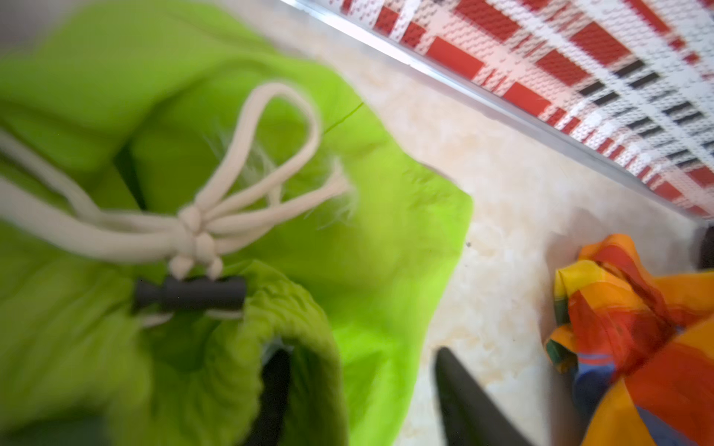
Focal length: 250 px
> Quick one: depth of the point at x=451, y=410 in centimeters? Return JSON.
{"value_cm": 7.9}
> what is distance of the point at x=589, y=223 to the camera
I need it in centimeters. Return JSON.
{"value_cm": 29.5}
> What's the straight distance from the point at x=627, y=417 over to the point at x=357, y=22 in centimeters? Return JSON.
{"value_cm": 36.8}
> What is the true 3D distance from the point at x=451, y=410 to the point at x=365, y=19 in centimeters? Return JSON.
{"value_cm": 29.4}
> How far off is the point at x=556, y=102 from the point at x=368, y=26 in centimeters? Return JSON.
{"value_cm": 25.4}
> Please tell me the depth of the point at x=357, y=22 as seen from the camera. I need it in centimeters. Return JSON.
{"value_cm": 24.5}
